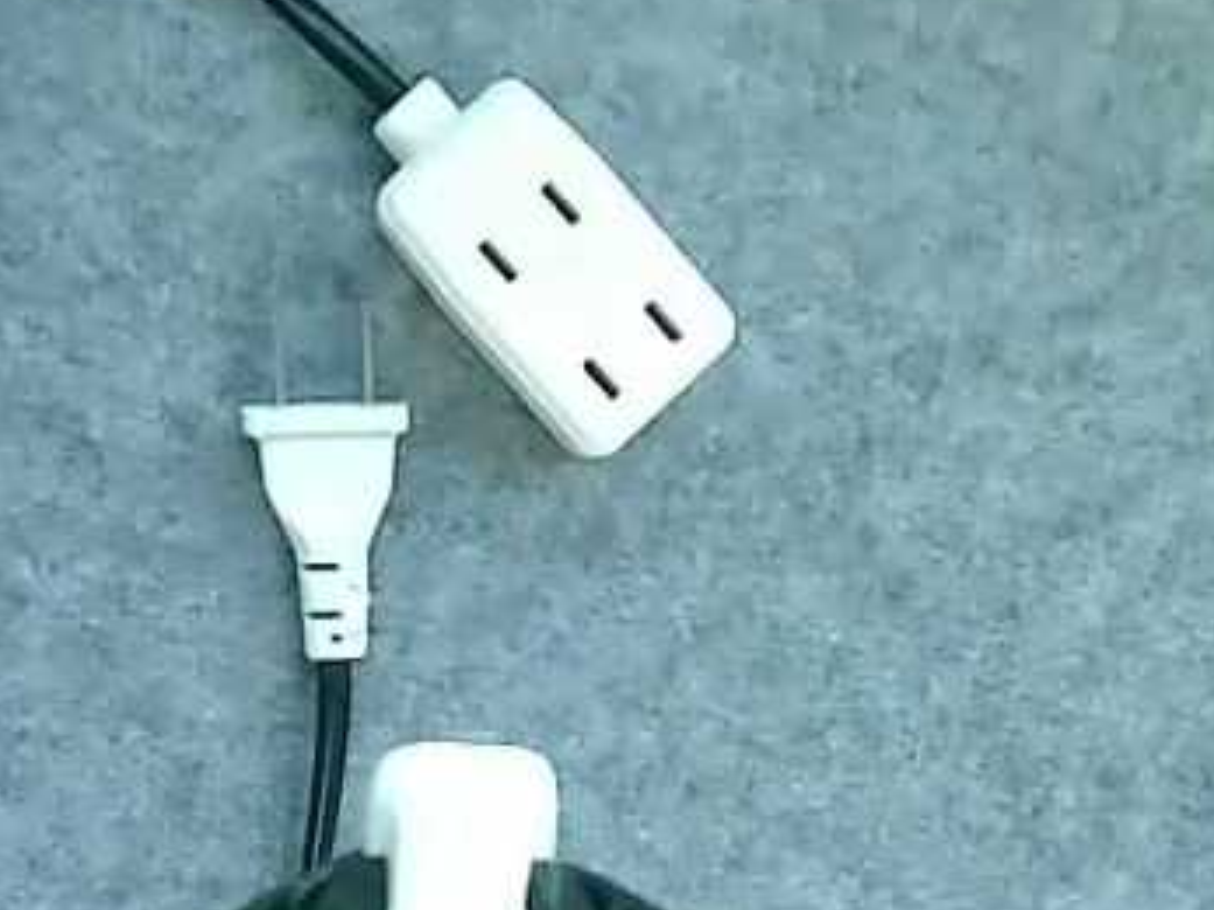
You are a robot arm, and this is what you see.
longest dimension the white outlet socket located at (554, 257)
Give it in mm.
58

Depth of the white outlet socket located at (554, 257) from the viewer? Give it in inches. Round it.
9

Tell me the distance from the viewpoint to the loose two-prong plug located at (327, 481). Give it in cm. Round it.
23

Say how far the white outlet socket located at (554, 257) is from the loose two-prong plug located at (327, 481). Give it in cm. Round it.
5

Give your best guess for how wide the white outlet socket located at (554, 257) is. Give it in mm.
31

